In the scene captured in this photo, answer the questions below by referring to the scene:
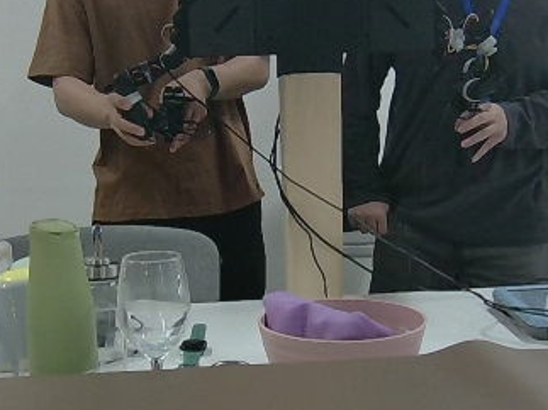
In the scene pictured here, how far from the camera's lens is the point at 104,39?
67.17 inches

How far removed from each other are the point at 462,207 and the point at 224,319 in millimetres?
579

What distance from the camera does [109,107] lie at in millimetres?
1623

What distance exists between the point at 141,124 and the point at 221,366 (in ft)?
3.136

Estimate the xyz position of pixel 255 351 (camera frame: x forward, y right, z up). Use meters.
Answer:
(1.109, -0.026, -0.209)

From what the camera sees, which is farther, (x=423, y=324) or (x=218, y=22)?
(x=218, y=22)

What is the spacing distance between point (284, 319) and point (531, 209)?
865 millimetres

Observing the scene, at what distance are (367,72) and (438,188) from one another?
274 millimetres

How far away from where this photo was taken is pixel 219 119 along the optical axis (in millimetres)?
1728

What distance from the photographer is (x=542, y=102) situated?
1524 mm

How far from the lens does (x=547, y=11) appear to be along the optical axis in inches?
60.44

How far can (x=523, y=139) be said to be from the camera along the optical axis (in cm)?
151.1

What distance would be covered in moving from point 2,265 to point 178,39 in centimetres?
50.6

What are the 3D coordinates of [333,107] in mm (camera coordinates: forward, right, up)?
(1322, 97, 159)

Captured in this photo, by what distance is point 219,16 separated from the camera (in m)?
1.281

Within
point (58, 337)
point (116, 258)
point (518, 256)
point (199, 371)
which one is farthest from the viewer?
point (518, 256)

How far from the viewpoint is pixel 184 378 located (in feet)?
2.283

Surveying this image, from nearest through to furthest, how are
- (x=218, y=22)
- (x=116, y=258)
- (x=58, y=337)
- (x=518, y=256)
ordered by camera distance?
1. (x=58, y=337)
2. (x=218, y=22)
3. (x=116, y=258)
4. (x=518, y=256)

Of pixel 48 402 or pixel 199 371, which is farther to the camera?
pixel 199 371

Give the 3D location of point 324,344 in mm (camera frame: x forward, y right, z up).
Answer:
(825, 54, -148)

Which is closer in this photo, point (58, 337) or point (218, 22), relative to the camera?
point (58, 337)

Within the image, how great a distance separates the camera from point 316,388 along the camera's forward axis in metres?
0.663

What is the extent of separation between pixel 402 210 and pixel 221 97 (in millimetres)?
448
